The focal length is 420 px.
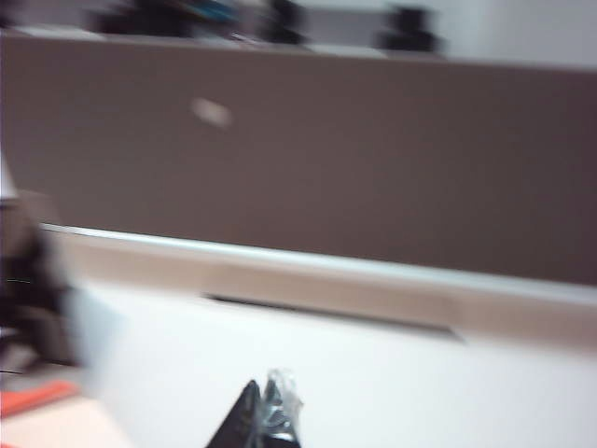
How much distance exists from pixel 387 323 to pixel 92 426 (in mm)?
391

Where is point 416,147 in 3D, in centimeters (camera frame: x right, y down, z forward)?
(16.3, -10.8, 61.4)

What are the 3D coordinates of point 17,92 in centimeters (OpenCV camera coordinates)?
(-45.7, -20.7, 67.7)

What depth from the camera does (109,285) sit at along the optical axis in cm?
67.6

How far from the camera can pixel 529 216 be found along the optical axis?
631mm

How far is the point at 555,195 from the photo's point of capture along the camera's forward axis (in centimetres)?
61.2

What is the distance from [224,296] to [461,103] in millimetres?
443

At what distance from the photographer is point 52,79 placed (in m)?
0.66

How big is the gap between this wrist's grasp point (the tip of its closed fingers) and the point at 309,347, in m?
0.49

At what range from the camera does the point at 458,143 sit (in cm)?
60.0

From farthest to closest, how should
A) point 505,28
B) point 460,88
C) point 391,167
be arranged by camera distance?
1. point 505,28
2. point 391,167
3. point 460,88

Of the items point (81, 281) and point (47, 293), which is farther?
point (81, 281)

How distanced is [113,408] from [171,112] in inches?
16.30

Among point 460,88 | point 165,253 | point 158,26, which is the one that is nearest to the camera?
point 460,88

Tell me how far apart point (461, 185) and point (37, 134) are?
2.250 ft

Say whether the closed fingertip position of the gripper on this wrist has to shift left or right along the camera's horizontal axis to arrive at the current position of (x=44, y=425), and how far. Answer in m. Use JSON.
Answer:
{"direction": "left", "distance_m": 0.268}

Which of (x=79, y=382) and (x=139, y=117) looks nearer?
(x=79, y=382)

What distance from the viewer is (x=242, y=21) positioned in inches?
120.08

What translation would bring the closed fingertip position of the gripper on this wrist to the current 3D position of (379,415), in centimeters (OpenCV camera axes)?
(9.4, 18.2, 38.7)

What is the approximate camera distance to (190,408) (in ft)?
1.58

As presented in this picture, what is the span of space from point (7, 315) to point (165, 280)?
0.24m

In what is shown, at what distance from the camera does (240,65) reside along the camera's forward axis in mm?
600

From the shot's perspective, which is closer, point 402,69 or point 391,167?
point 402,69

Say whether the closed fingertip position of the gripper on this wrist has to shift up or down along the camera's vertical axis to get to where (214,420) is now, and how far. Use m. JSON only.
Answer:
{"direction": "down", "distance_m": 0.180}

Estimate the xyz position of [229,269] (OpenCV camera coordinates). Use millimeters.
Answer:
(-129, 80, 727)

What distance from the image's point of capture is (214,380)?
20.34 inches

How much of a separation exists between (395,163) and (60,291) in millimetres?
469
